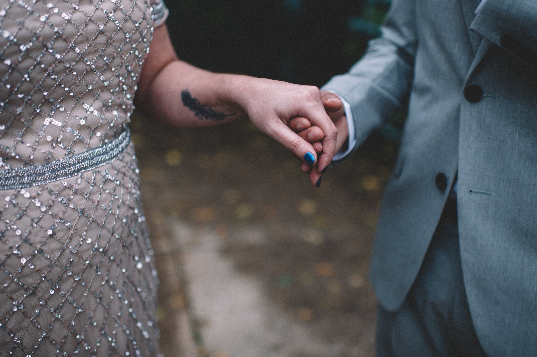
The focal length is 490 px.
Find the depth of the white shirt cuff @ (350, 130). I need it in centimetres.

66.0

